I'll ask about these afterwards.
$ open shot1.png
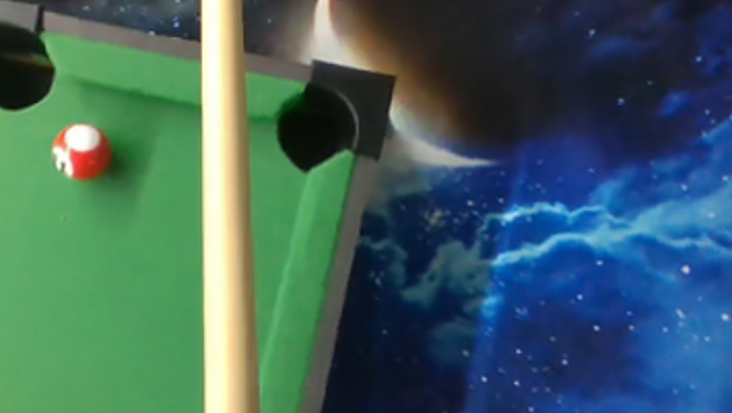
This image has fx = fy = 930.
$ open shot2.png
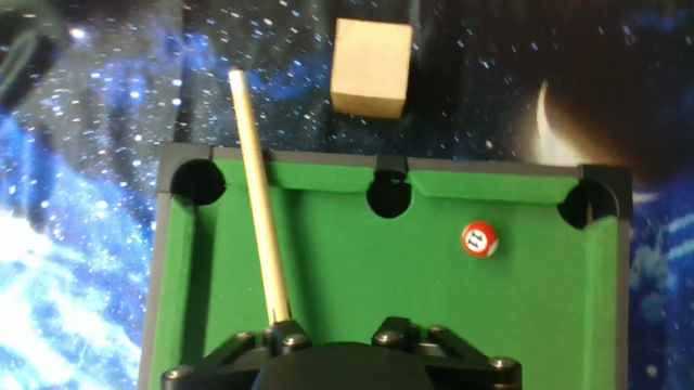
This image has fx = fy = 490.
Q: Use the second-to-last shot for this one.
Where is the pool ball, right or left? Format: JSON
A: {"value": "left"}
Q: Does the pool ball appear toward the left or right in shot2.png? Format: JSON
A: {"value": "right"}
